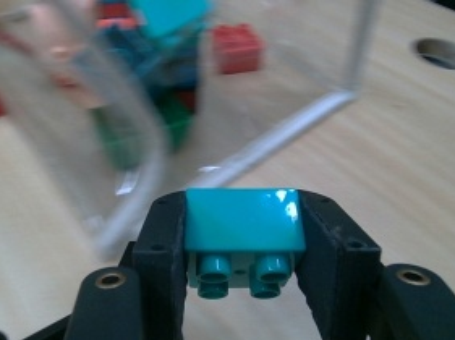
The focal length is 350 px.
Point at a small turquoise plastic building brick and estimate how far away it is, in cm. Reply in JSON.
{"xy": [243, 238], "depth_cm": 8.6}
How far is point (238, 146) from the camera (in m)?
0.215
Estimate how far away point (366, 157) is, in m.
0.215
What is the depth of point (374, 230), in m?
0.183
